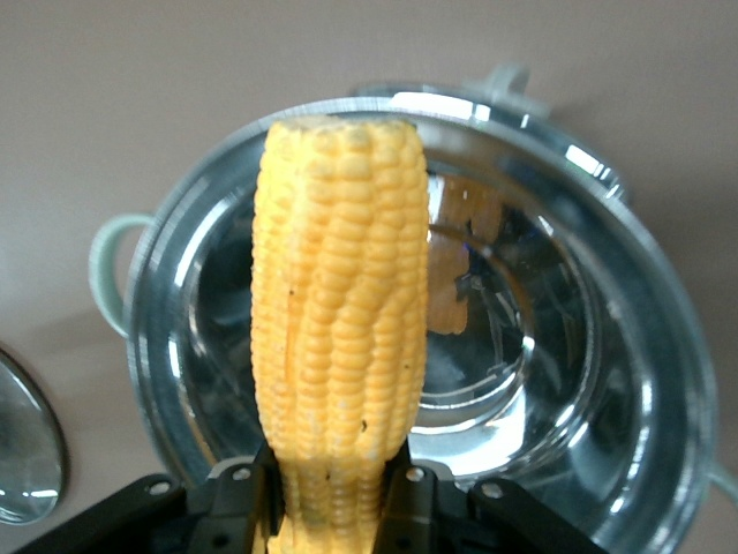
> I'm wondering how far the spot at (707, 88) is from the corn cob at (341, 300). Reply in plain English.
A string stretched from the corn cob at (341, 300) to the spot at (707, 88) would measure 9.3 in.
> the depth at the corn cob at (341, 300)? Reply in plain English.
The camera is separated from the corn cob at (341, 300) by 4.0 in.
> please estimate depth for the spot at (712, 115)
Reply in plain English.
The spot at (712, 115) is at a depth of 8.9 in.
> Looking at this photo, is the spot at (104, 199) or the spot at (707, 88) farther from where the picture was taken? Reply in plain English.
When the spot at (104, 199) and the spot at (707, 88) are compared by camera distance, the farther is the spot at (104, 199).
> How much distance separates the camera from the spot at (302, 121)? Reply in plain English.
The spot at (302, 121) appears at a camera distance of 3.9 in.
